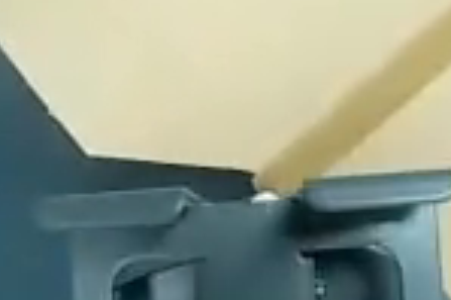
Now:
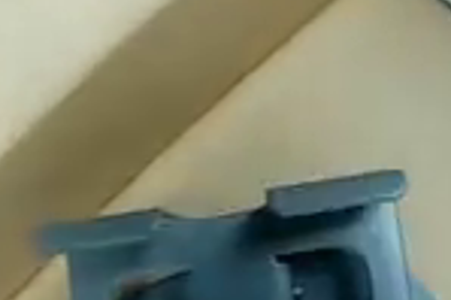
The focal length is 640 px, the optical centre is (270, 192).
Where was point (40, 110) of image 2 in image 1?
out of view
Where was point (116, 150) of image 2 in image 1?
out of view
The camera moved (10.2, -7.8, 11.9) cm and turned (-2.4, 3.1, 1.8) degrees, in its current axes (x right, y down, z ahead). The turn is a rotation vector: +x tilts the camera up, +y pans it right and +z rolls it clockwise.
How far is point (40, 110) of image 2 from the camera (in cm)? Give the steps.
Same point in image 1: out of view, so can't triangulate
Depth by eye ≈ 9.2 cm
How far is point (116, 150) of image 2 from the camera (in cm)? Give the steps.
Same point in image 1: out of view, so can't triangulate
Depth by eye ≈ 11.6 cm
